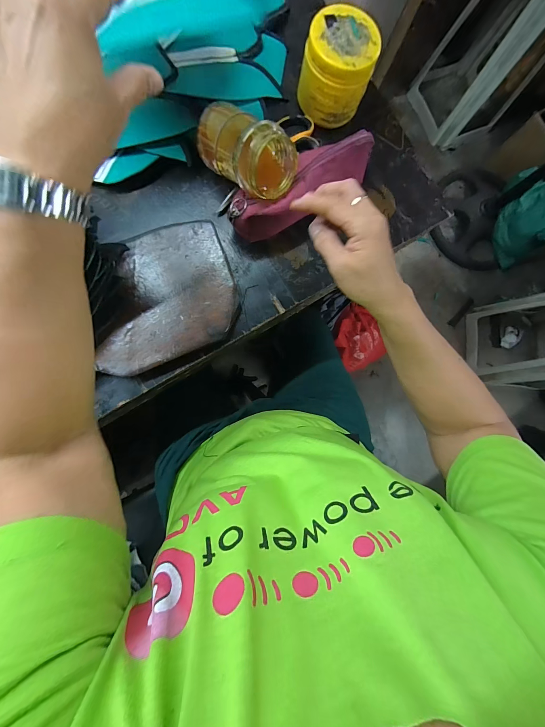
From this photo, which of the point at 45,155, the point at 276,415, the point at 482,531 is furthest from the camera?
the point at 276,415

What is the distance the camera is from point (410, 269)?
49.89 inches

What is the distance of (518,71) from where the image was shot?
129.2cm

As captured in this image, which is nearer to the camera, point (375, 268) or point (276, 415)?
point (375, 268)

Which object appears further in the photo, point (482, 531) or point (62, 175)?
point (482, 531)

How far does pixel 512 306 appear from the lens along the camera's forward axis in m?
1.059

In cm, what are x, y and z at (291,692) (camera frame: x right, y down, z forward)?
(1.0, 17.1, 15.0)

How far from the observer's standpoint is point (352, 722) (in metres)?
0.138

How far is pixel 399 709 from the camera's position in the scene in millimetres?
137

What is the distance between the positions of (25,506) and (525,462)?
39.0 centimetres

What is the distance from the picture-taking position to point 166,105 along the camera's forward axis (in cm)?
35.2

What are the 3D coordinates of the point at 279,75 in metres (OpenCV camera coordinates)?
(0.011, -0.445, 0.422)

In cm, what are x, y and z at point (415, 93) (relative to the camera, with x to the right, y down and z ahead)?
(68.3, -129.3, 130.0)

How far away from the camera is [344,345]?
941 mm

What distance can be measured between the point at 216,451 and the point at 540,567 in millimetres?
339

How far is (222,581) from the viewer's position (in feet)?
0.637

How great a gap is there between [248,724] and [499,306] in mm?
1423

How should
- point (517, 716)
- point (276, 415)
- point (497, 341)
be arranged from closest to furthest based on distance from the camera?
point (517, 716), point (276, 415), point (497, 341)

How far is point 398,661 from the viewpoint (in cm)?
15.2

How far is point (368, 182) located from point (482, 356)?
1.114 metres

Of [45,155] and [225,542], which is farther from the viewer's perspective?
[225,542]

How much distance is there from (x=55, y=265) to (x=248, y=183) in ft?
0.784

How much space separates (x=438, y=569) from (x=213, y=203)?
0.475 metres
